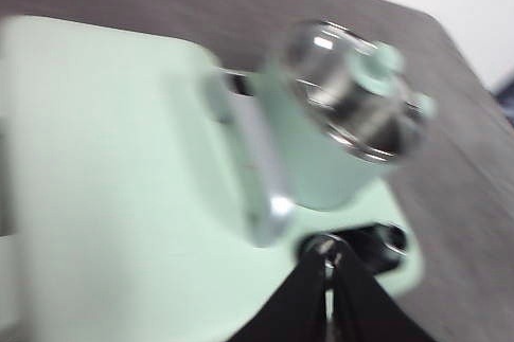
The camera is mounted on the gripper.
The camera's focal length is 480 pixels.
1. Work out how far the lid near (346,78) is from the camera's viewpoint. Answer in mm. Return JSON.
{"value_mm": 413}
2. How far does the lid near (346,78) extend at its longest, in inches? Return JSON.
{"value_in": 6}
